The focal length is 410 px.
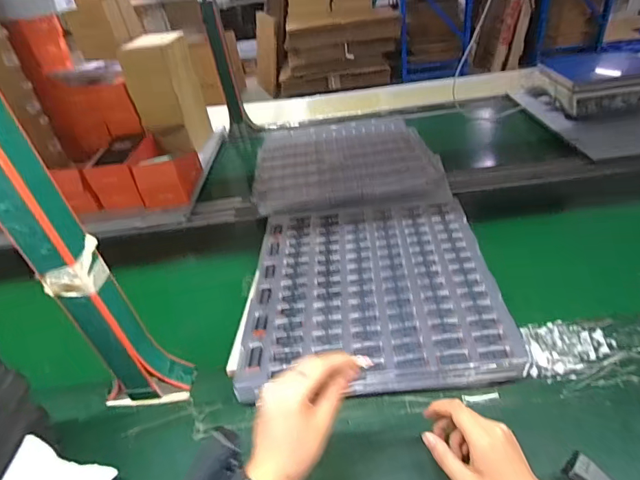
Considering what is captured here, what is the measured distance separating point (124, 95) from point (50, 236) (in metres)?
0.89

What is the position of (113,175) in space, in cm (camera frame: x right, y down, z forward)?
(-48.6, -15.2, 101.1)

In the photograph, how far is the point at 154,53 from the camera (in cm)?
107.7

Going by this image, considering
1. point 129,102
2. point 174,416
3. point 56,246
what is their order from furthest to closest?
point 129,102 → point 174,416 → point 56,246

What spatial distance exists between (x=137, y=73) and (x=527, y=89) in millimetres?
1202

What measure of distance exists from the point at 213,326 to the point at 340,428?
0.89m

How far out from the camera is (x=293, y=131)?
120.5 cm

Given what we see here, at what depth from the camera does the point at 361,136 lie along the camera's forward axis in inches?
43.91

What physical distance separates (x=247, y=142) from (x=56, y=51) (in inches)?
21.77

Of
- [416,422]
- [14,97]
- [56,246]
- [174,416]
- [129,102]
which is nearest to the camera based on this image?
[56,246]

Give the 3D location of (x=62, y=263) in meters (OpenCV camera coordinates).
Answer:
(-0.271, 0.025, 0.456)

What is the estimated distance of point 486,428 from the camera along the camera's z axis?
0.41 m

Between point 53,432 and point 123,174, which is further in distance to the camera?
point 123,174

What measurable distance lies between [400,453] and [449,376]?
114 millimetres

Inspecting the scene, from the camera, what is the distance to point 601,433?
0.47 metres

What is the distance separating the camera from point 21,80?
999 mm

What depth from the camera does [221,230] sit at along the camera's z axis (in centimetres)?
131.3

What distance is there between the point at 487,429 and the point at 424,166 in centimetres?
63.6

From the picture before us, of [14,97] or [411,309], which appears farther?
[14,97]

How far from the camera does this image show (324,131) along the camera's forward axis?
1.16m

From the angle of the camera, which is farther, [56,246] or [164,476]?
[164,476]

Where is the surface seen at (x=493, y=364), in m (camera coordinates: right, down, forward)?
(0.226, 0.162, 0.512)

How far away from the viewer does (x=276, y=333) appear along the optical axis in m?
0.61
